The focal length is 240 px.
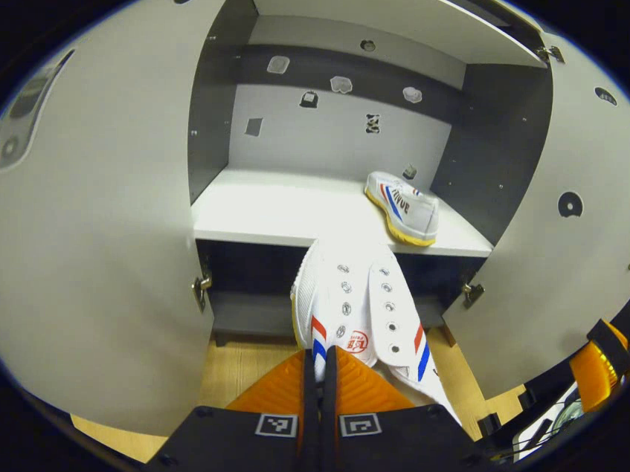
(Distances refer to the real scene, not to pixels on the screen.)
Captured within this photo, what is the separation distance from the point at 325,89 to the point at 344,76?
0.05 meters

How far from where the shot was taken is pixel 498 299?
312 millimetres

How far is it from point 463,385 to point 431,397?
21.04 inches

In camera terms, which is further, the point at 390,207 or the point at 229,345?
the point at 229,345

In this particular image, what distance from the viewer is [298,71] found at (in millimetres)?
357

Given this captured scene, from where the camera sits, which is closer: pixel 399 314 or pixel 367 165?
pixel 399 314

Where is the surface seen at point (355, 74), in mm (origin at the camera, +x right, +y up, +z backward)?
(80, 368, -368)

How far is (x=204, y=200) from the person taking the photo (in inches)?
12.90

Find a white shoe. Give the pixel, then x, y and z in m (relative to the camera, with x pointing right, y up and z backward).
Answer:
(357,306), at (0.031, -0.058, -0.164)

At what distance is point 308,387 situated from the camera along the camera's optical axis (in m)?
0.09

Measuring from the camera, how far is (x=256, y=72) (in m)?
0.35

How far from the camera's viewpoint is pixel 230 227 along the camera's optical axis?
27.9cm

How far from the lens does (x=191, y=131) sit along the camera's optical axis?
0.24 metres

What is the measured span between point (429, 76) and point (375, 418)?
0.61 meters

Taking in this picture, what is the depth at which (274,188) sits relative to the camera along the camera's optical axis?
408 mm

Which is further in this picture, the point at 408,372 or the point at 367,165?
the point at 367,165

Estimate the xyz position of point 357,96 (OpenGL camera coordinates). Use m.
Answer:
(0.085, 0.325, -0.403)

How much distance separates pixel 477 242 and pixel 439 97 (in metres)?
0.38
